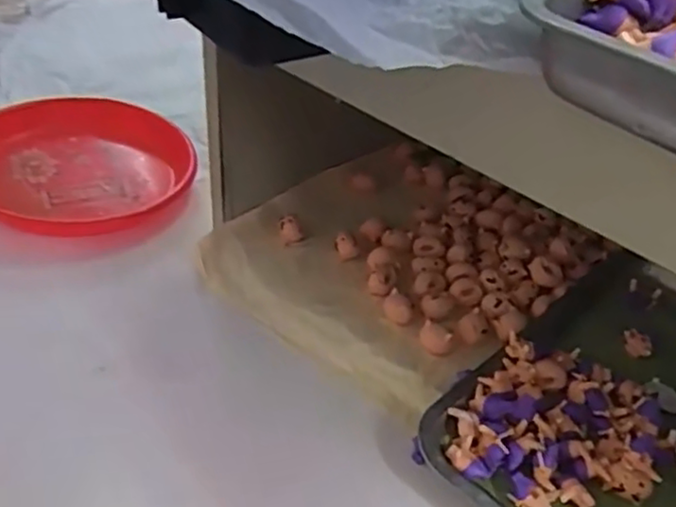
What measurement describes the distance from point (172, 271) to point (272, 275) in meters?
0.091

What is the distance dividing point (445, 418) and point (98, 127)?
0.554m

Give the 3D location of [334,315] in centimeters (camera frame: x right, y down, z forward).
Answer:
(-0.3, 5.5, 60.6)

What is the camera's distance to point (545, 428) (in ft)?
1.587

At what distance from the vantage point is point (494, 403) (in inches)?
19.63

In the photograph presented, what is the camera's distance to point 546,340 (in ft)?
1.833

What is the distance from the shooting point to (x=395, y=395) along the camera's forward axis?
20.88 inches

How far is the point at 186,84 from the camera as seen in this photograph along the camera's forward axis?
3.061ft

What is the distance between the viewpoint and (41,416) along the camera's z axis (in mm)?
513

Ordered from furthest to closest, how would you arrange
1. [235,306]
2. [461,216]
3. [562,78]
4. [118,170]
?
[118,170]
[461,216]
[235,306]
[562,78]

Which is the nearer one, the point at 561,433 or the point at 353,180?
the point at 561,433

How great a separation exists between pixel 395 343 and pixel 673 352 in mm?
233

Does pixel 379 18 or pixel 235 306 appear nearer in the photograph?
pixel 379 18

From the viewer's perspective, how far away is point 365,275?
627 millimetres

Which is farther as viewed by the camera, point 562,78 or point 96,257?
point 96,257

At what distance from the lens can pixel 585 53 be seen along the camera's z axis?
11.86 inches

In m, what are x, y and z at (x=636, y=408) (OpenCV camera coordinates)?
(0.221, 0.114, 0.506)

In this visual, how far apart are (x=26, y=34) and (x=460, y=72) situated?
995 mm

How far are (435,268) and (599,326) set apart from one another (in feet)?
0.489

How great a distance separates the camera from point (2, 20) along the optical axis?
113.8 cm

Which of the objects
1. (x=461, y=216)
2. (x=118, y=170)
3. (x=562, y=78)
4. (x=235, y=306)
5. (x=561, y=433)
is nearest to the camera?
(x=562, y=78)

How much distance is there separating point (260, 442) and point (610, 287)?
0.339m

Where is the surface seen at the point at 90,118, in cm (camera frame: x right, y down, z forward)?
(-29.7, -16.1, 82.7)
